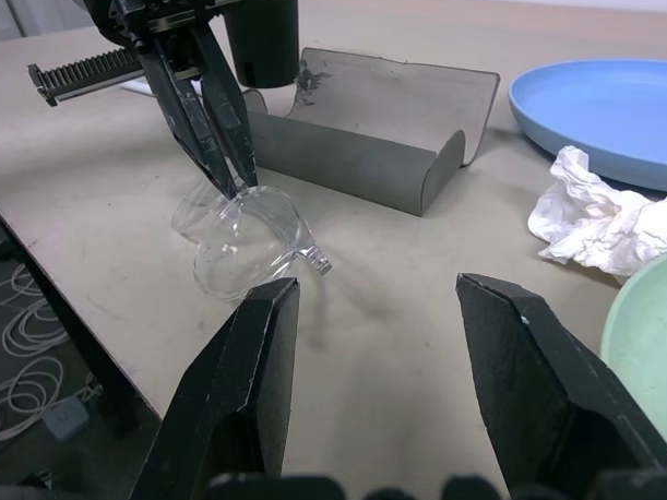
Estimate the distance from the camera to the point at 122,191. Answer in a sentence.
It's 24.8 centimetres away.
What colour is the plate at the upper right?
Blue
Do you think the open grey case at 367,120 or the point at 20,323 is closer to the camera? Answer in a sentence.
The open grey case at 367,120 is closer to the camera.
I'd like the distance from the camera to the point at 83,274. Tell me briefly.
Estimated at 19.2 centimetres.
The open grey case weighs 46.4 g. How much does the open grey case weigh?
46.4 g
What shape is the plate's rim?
Round
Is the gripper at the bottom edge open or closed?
Open
